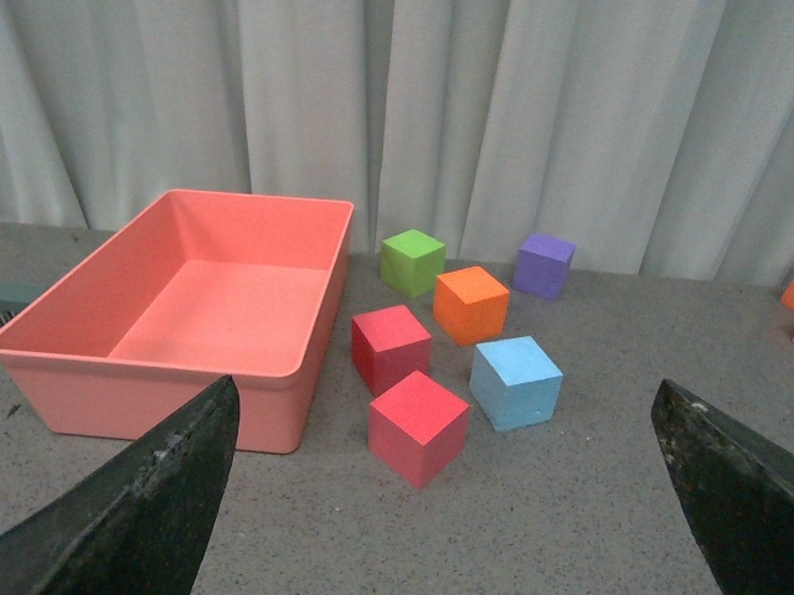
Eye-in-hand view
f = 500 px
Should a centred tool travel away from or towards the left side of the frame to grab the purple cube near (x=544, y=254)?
away from
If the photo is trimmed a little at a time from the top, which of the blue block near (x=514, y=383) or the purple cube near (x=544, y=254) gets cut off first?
the purple cube
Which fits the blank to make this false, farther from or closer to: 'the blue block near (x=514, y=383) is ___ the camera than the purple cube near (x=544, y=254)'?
farther from
